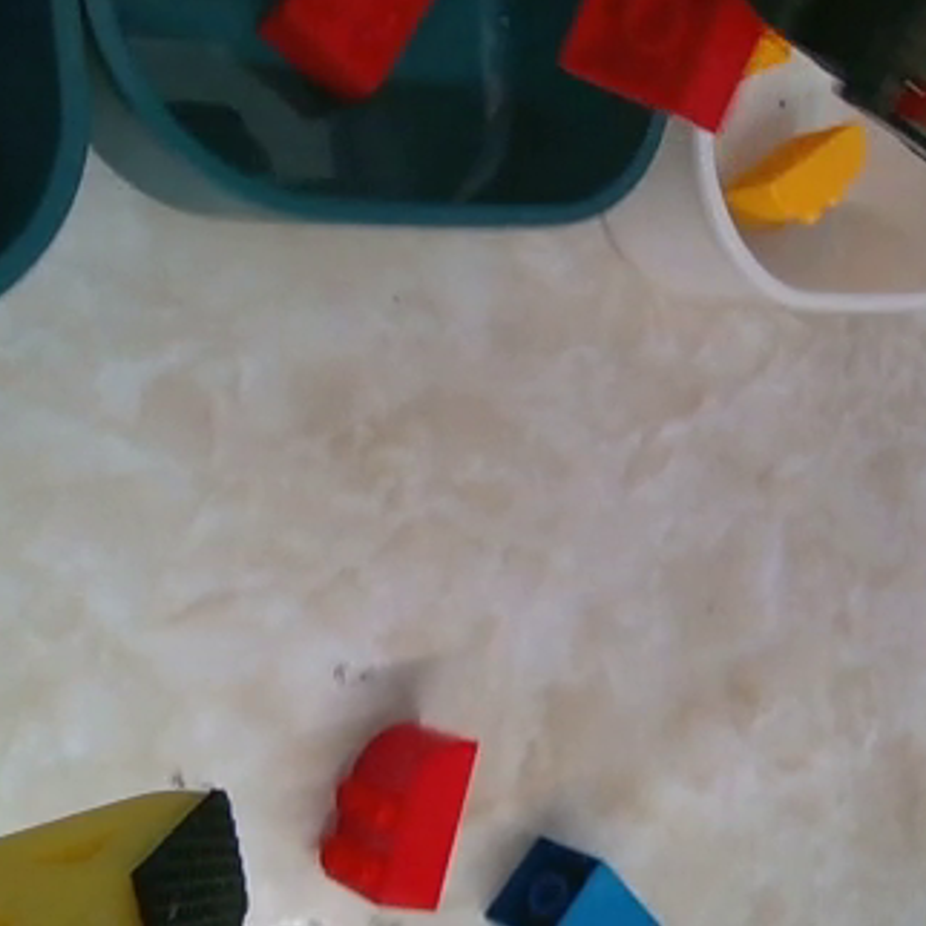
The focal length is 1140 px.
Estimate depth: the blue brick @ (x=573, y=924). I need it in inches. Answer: approx. 13.4 inches
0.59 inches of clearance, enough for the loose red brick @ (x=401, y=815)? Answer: no
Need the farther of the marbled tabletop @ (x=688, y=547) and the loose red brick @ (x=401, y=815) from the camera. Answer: the marbled tabletop
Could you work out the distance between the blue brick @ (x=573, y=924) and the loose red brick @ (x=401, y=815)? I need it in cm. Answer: approx. 7.4 centimeters
